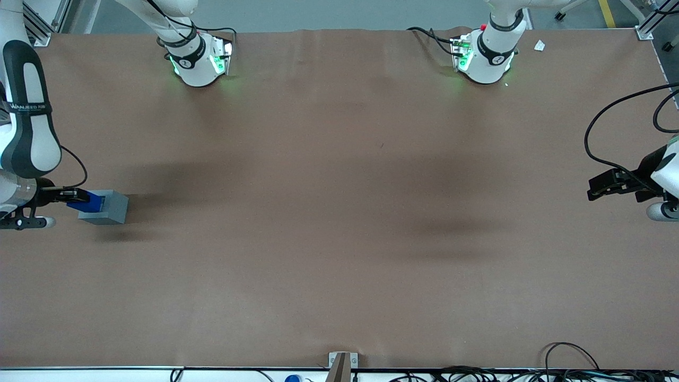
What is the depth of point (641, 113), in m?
1.226
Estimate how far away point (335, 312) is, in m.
1.009
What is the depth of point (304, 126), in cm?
123.1
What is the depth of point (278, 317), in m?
1.013
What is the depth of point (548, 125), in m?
1.213
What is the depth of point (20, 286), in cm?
104.7
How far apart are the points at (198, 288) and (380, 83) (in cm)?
92.4
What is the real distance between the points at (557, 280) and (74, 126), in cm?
167.8
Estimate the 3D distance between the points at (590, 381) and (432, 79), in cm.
103.8
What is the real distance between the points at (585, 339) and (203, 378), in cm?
106.2
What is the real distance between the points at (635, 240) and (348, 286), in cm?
88.2
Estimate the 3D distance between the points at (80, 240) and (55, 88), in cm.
62.2
